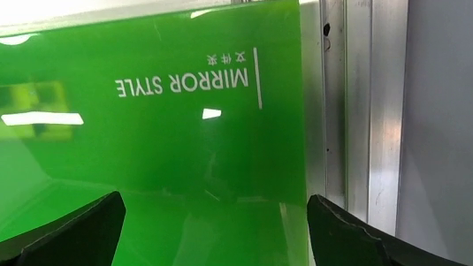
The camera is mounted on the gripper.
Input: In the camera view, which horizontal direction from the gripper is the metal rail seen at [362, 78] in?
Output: right
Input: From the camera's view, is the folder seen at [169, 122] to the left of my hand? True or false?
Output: True
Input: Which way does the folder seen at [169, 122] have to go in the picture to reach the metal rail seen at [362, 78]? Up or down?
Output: up
